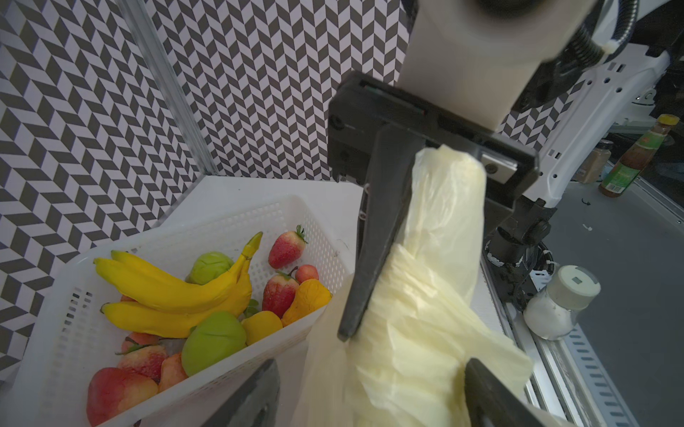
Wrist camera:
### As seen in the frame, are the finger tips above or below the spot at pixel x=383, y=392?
Above

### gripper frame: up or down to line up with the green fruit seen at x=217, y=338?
down

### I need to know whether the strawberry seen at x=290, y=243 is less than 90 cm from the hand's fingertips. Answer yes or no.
Yes

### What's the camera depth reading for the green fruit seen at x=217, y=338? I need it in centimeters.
28.0

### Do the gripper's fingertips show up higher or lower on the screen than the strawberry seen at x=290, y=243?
Lower

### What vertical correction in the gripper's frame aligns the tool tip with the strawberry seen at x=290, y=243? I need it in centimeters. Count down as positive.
12.4

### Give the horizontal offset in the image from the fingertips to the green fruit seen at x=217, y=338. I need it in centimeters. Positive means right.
-17.4

